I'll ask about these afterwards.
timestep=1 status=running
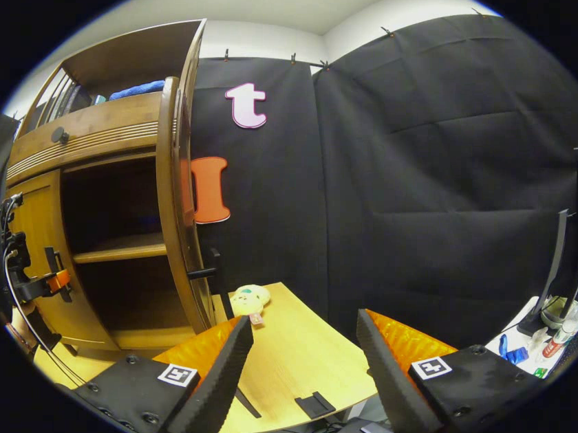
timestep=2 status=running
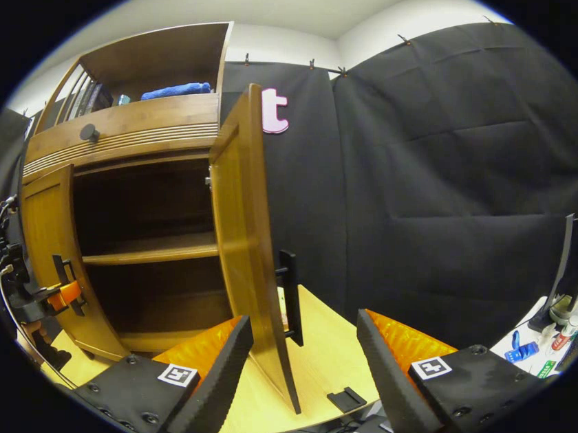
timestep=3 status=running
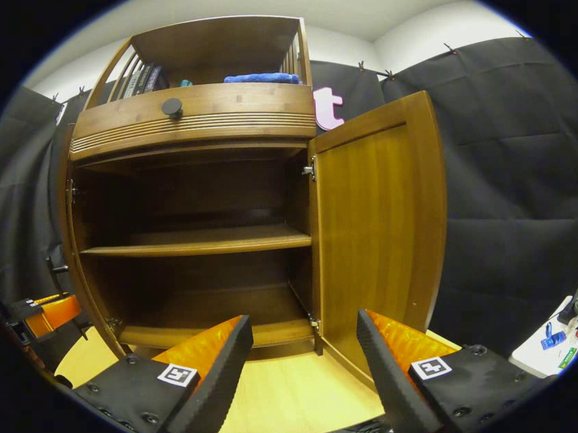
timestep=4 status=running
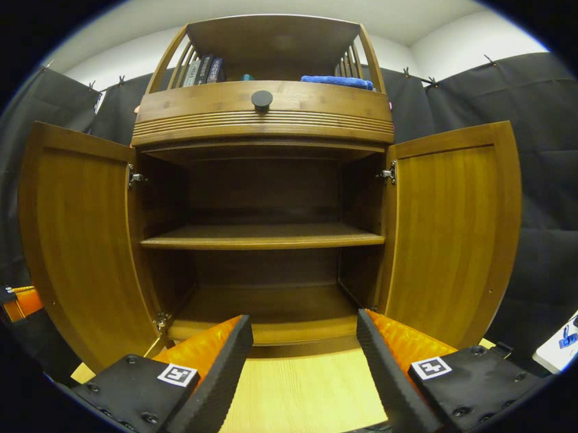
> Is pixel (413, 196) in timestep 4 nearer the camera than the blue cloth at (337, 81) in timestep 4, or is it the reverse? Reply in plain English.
In the comparison between pixel (413, 196) in timestep 4 and the blue cloth at (337, 81) in timestep 4, the closer to the camera is pixel (413, 196) in timestep 4.
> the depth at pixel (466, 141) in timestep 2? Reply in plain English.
Pixel (466, 141) in timestep 2 appears at a camera distance of 597 mm.
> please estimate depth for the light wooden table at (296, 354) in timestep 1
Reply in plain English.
The light wooden table at (296, 354) in timestep 1 lies at roughly 521 mm from the camera.
